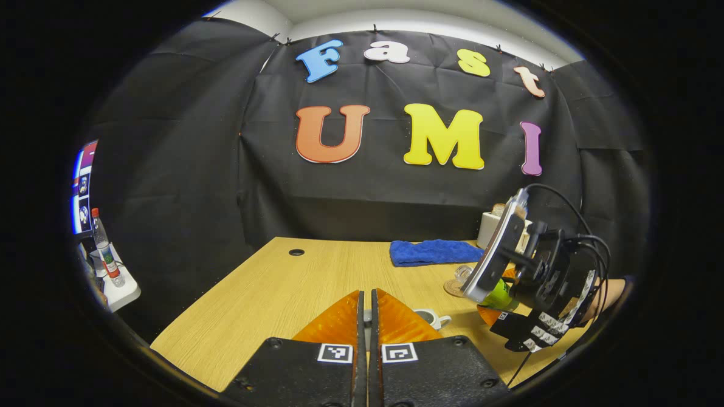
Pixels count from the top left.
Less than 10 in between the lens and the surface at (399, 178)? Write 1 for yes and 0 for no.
0

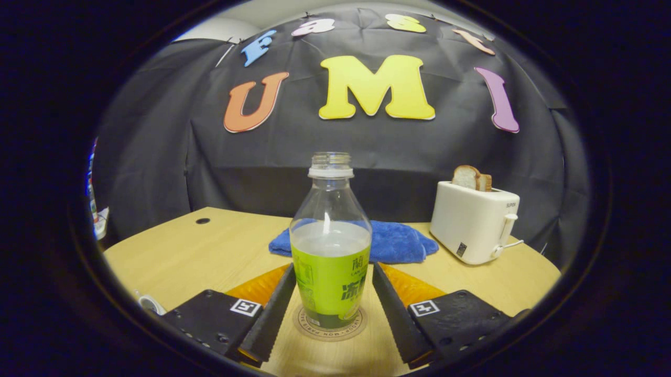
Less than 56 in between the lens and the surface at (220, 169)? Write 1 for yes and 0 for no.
1

